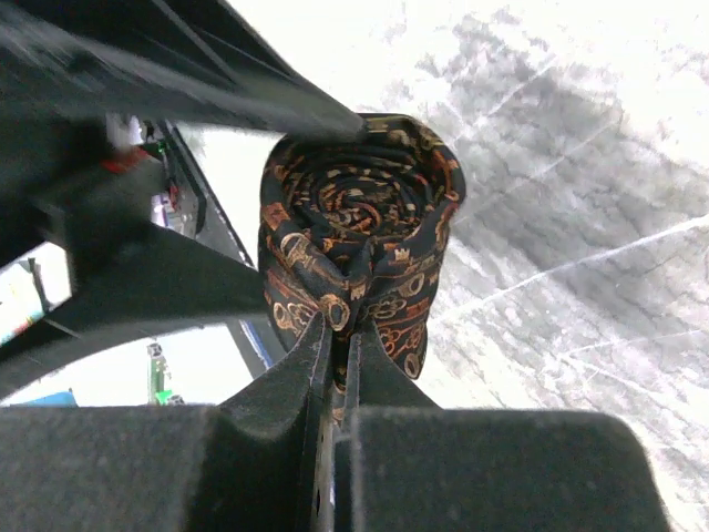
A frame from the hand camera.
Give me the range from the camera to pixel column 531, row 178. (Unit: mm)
It's roughly 199 mm from the lens.
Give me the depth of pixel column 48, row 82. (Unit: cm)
It's 11 cm away.
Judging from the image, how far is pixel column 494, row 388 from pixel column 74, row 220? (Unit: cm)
It's about 20 cm.
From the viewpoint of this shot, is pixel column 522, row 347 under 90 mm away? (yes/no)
no
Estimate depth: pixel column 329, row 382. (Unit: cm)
I'd estimate 9 cm.
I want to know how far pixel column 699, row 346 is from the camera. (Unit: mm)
Close to 160 mm.
